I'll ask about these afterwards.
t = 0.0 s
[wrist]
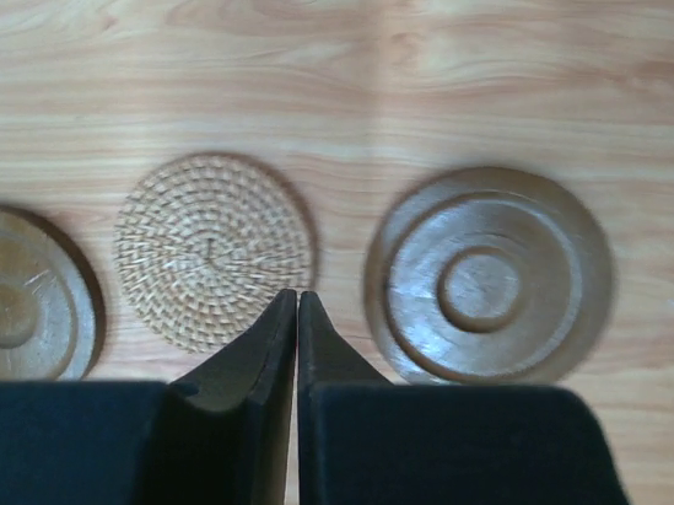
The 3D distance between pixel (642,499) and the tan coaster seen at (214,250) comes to 243 millimeters.
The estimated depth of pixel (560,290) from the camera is 213 millimeters.
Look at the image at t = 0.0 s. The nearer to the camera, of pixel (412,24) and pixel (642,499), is pixel (412,24).
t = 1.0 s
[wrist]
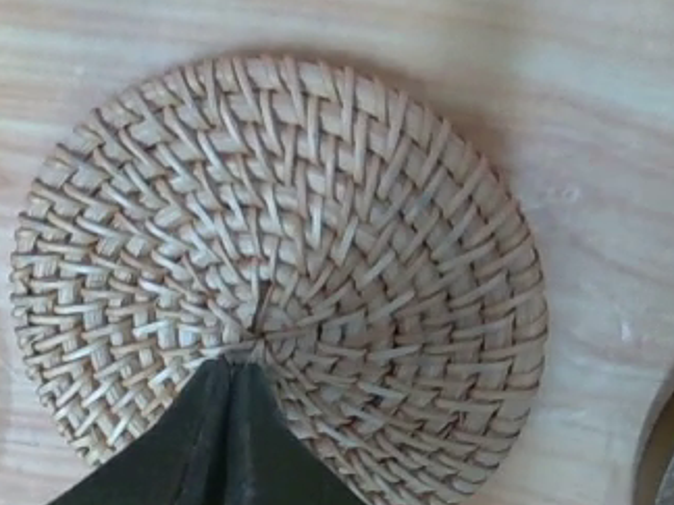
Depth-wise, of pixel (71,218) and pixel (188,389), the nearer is pixel (188,389).
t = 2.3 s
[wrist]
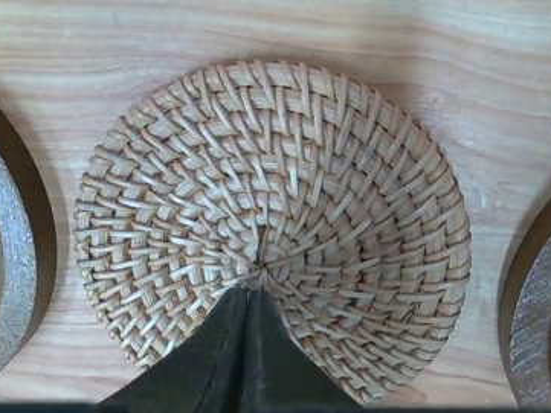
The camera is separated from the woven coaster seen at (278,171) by 139 millimeters.
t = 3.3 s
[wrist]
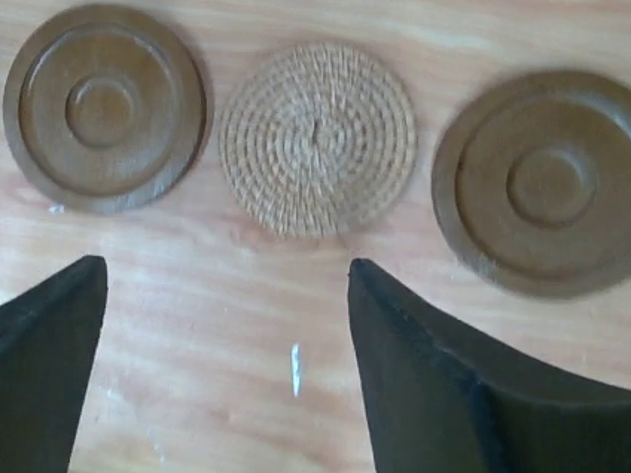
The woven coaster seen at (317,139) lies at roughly 289 millimeters from the camera.
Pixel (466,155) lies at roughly 284 millimeters from the camera.
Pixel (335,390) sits 310 millimeters from the camera.
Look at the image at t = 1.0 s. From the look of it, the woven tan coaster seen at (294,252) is 141 millimeters from the camera.
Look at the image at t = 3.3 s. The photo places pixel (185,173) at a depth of 297 millimeters.
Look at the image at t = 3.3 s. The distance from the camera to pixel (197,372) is 312 millimeters.
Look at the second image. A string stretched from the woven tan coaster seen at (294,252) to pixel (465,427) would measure 44 millimeters.
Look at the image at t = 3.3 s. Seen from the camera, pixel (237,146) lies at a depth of 292 millimeters.
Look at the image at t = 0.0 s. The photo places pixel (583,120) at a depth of 204 millimeters.
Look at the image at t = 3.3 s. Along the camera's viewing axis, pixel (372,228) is 299 millimeters out.
